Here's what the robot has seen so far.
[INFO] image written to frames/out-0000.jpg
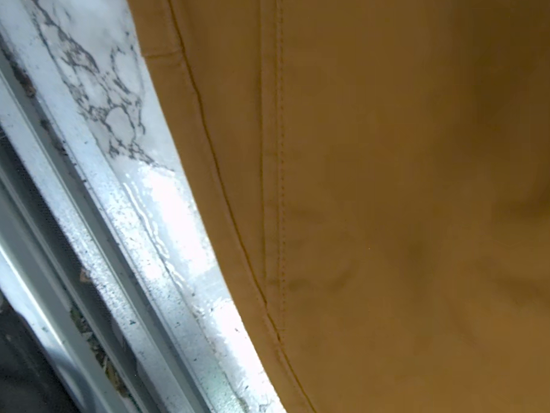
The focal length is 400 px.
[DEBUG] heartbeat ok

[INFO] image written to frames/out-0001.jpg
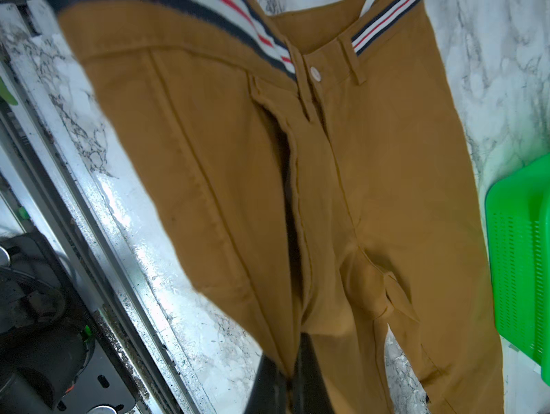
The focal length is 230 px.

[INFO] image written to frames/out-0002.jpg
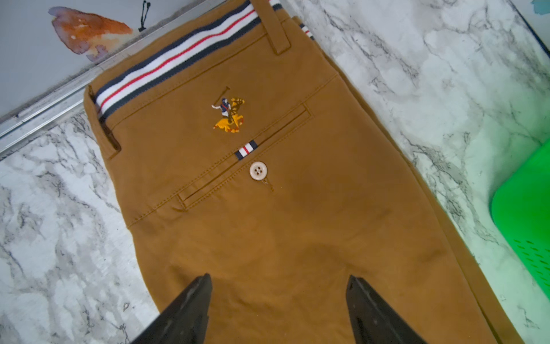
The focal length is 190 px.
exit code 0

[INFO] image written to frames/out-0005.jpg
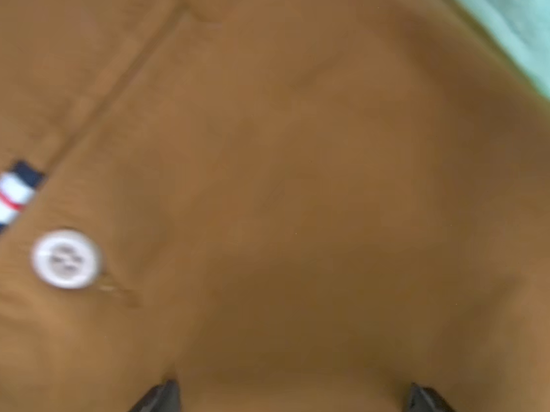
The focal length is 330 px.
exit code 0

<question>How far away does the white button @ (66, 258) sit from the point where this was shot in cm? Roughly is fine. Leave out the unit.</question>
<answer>9</answer>
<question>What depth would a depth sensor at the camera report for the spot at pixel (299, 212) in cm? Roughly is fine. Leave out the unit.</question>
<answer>9</answer>
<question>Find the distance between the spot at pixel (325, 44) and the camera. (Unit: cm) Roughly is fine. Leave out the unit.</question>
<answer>9</answer>
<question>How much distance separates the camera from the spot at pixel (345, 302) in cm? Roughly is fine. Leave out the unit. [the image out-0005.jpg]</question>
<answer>10</answer>
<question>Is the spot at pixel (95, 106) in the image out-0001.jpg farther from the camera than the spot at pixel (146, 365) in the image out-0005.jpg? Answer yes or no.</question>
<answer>yes</answer>
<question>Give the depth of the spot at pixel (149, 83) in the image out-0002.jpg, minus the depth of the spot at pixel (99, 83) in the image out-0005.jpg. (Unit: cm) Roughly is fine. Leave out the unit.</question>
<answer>10</answer>
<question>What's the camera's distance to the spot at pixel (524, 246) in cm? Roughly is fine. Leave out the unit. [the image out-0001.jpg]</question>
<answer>33</answer>
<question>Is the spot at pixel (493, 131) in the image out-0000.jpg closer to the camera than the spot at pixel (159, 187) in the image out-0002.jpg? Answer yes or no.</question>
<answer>yes</answer>
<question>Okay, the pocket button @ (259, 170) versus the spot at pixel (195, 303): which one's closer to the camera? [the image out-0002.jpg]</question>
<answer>spot at pixel (195, 303)</answer>
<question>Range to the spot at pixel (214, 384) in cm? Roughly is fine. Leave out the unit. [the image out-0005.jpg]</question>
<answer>9</answer>
